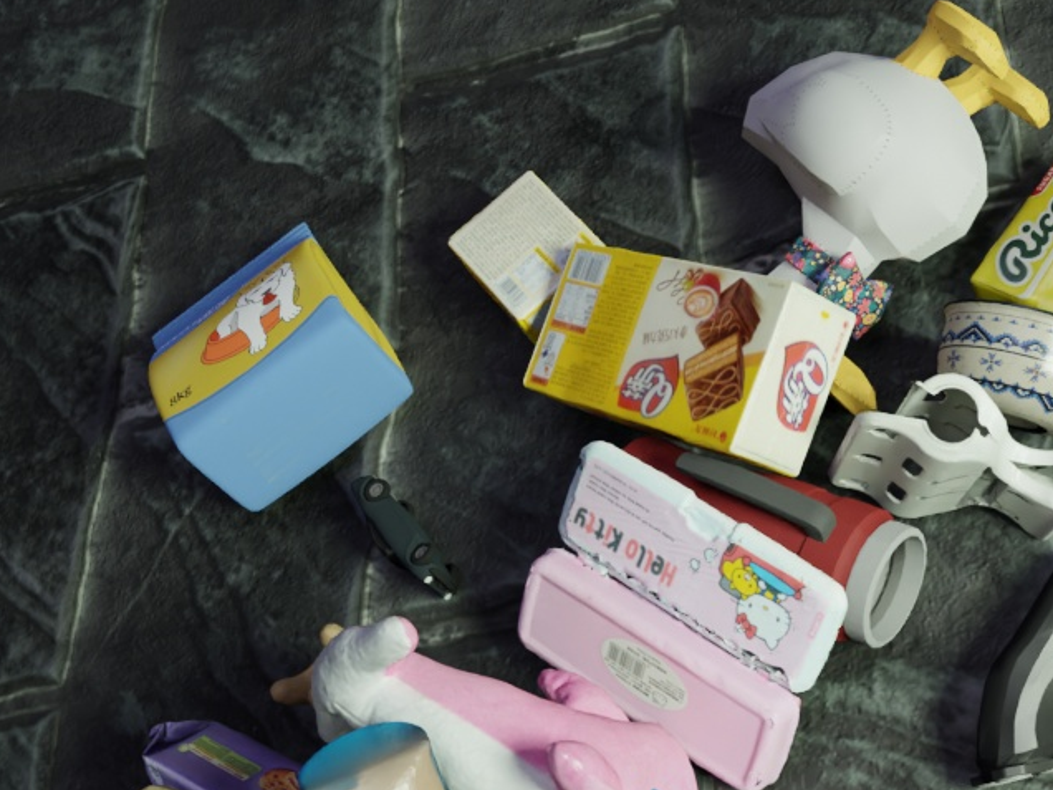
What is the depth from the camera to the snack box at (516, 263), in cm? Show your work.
Edges: (448, 243), (534, 332)
True size parallel to the image plane: about 9.1 cm
Size in the image = sqrt((534 - 448)^2 + (332 - 243)^2) = 124 px
Focal length: about 1520 px
Depth = focal length * true size / size in the image = 1520 * 9.1 / 124 = 111.5 cm
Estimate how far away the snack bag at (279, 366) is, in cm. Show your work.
Edges: (175, 446), (362, 304)
True size parallel to the image plane: about 17.6 cm
Size in the image = sqrt((362 - 175)^2 + (446 - 304)^2) = 235 px
Depth = focal length * true size / size in the image = 1520 * 17.6 / 235 = 113.8 cm
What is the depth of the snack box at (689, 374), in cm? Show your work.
Edges: (549, 300), (831, 391)
True size parallel to the image plane: about 19.1 cm
Size in the image = sqrt((831 - 549)^2 + (391 - 300)^2) = 296 px
Depth = focal length * true size / size in the image = 1520 * 19.1 / 296 = 98.1 cm
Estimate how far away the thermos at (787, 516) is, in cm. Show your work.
Edges: (643, 437), (884, 646)
True size parallel to the image plane: about 19.8 cm
Size in the image = sqrt((884 - 643)^2 + (646 - 437)^2) = 319 px
Depth = focal length * true size / size in the image = 1520 * 19.8 / 319 = 94.3 cm
